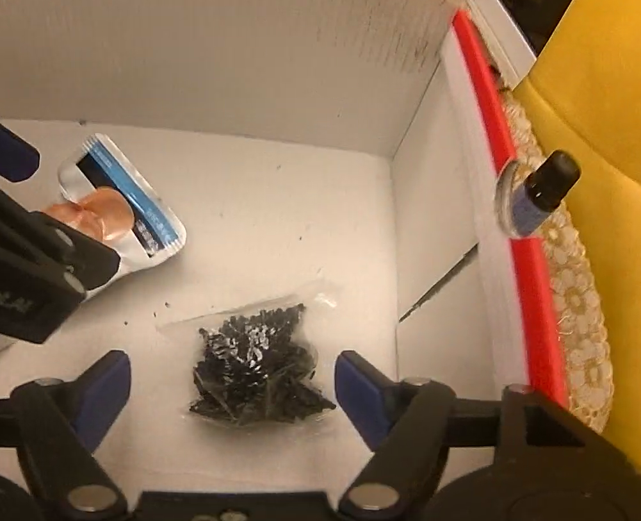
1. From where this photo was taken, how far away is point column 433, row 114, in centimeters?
Looks like 21.5 centimeters.
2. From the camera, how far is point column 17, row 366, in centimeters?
17.9 centimeters.
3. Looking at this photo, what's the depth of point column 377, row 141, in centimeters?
Maybe 26.5 centimeters.
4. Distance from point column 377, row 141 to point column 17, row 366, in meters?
That's roughly 0.221 meters.
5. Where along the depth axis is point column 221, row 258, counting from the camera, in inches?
I'd estimate 9.0 inches.
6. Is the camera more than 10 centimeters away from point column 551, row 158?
yep
